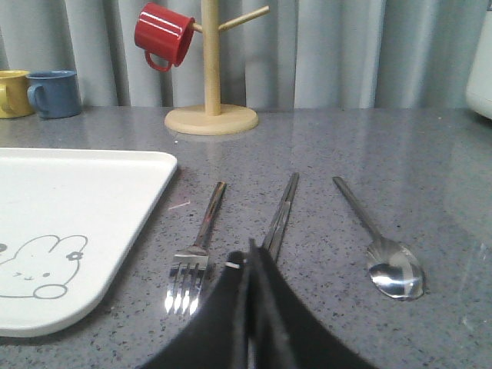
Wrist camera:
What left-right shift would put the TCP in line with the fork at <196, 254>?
4 cm left
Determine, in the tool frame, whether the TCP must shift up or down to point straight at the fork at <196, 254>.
down
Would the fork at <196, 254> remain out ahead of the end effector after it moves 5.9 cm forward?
yes
